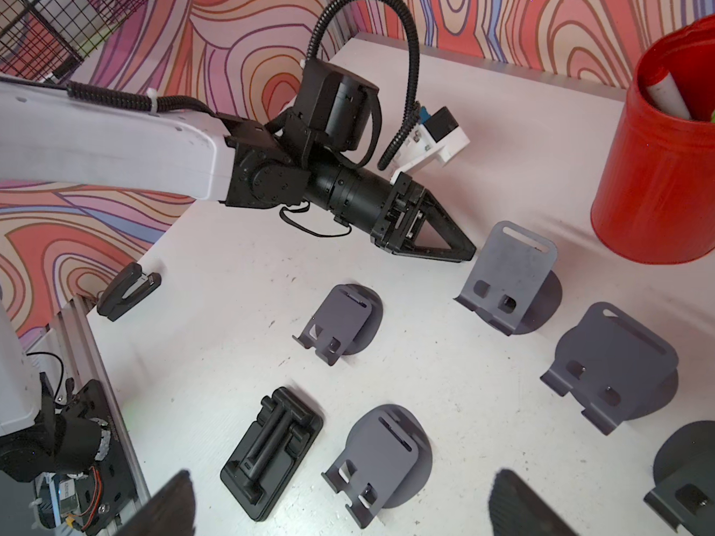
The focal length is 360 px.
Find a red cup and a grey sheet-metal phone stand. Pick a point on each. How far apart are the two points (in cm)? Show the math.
Red cup: pixel (684, 170), depth: about 25.6 cm
Grey sheet-metal phone stand: pixel (616, 365), depth: about 26.8 cm
Offset in the image plane: about 13.7 cm
Depth offset = 26.8 - 25.6 = 1.2 cm
Total distance = sqrt(offset in the image plane^2 + depth offset^2) = sqrt(13.7^2 + 1.2^2) = 13.8 cm
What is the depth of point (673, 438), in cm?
28.4
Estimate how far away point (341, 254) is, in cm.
49.2
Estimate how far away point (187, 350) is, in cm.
51.7
